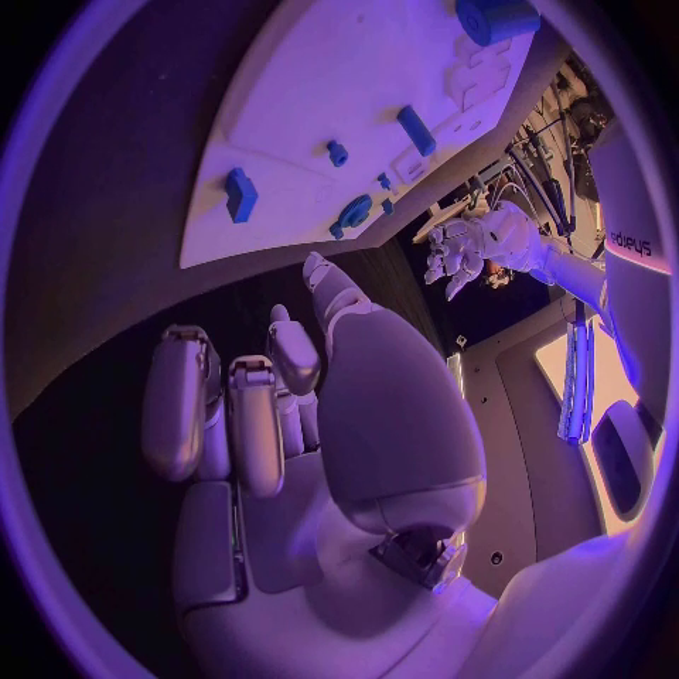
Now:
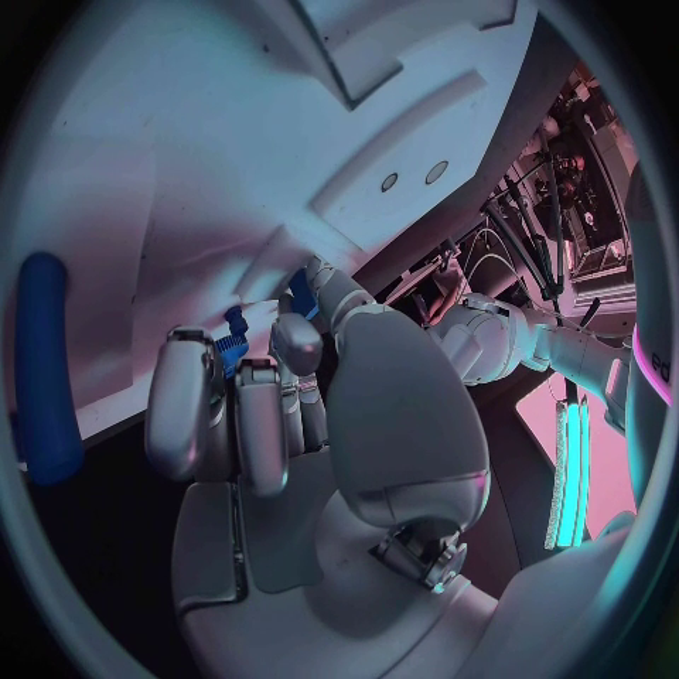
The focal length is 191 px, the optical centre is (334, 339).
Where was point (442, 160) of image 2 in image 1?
[477, 122]
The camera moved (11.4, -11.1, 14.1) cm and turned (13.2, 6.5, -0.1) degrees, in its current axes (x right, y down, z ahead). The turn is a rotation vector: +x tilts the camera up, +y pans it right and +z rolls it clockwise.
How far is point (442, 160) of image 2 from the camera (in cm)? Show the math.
Match in image 1: (477, 122)
Lens distortion: too large to triangulate
Estimated depth ~ 9.8 cm
